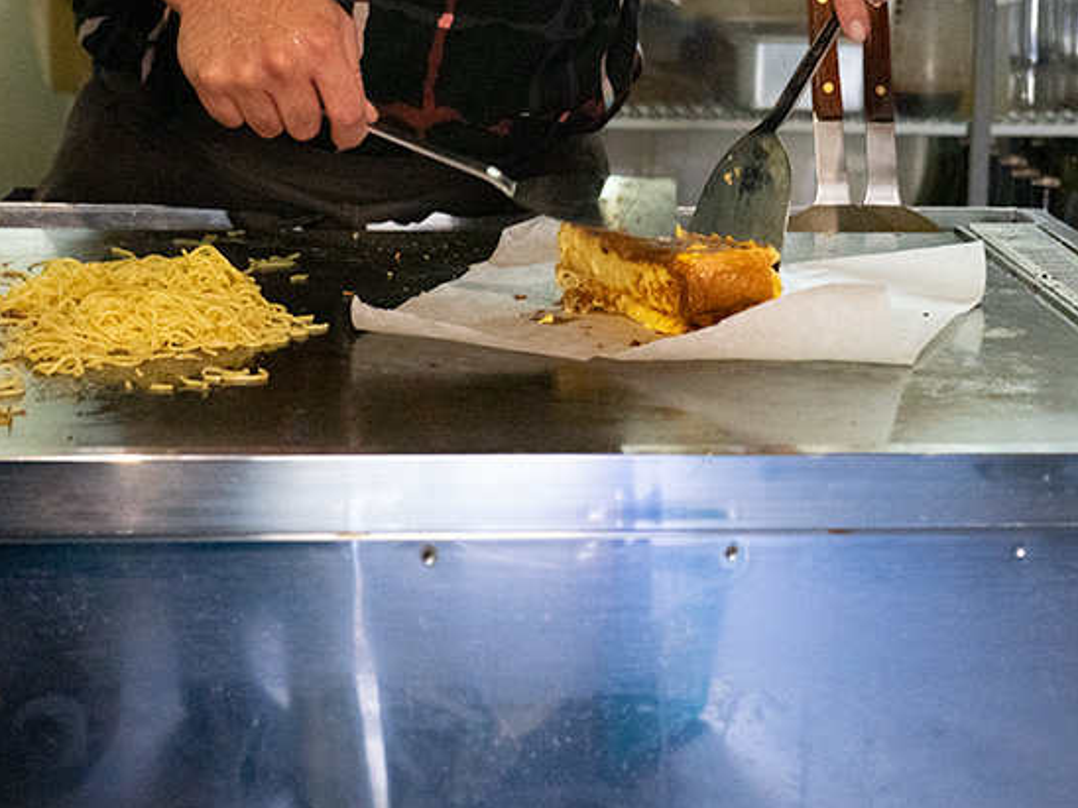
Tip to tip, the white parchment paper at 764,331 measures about 0.3 m.
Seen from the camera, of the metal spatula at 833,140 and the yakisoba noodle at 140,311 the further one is the metal spatula.
